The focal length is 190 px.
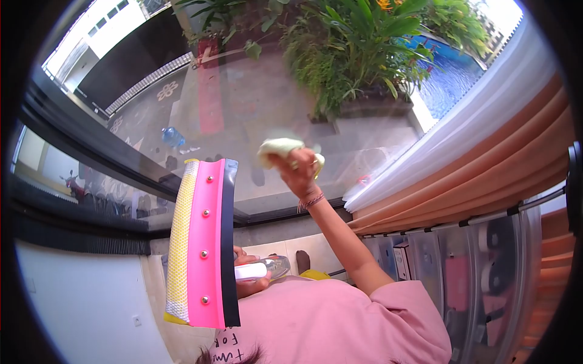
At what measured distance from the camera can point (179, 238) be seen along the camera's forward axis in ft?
0.631

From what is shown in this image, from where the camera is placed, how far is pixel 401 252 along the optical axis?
72.0 centimetres

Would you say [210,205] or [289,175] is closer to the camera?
[210,205]

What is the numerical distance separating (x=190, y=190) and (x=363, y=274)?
1.173ft

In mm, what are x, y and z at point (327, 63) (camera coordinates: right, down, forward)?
(372, -1474, 1824)

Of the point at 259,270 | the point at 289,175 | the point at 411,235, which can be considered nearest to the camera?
the point at 259,270

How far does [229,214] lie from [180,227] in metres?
0.069

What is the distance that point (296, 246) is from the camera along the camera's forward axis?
4.383 ft

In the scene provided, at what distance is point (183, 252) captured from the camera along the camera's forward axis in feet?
0.611

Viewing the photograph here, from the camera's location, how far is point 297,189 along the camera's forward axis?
394mm

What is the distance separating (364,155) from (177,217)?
67.97 inches

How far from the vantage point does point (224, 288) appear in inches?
7.07

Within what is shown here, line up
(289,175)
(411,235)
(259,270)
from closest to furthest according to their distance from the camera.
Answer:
(259,270), (289,175), (411,235)

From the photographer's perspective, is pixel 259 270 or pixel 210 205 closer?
pixel 210 205

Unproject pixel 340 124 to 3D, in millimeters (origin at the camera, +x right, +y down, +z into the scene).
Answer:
(519, -749, 2063)

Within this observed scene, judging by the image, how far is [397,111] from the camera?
6.203 feet

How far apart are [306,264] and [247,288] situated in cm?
101.2

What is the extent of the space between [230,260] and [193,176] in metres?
0.139

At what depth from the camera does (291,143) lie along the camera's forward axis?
331mm

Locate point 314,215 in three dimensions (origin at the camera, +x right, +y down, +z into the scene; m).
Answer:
(0.043, 0.060, 0.416)

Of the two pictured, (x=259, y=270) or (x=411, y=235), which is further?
(x=411, y=235)

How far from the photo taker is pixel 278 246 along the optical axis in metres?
1.322

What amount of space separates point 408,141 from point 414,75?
2.818 ft
